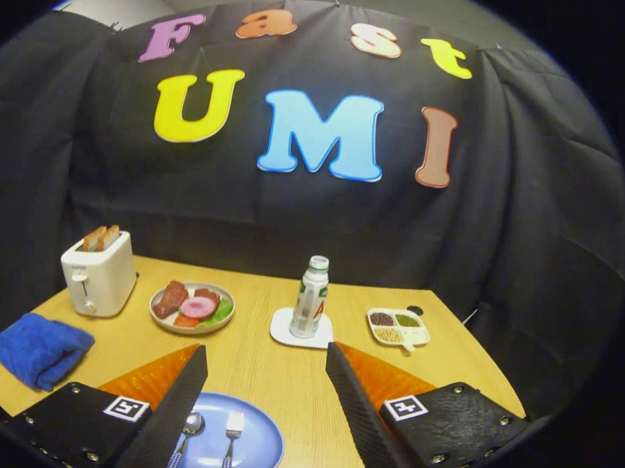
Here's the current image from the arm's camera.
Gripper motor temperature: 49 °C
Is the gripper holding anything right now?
No, the gripper's jaws are open and there is nothing between them.
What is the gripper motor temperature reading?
49 °C
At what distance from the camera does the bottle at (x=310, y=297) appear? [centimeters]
44 cm.
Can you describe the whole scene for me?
A wooden table is set out with breakfast-style items, including a toaster with bread, a plate of food, a bottle on a white mat, a divided dish, a folded cloth, and a plate with a spoon and fork. Behind it hangs a dark curtain with big colourful letters spelling "Fast UMI". The two jaws of a gripper reach in from the bottom of the view.
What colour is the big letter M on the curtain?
The letter M is light blue.
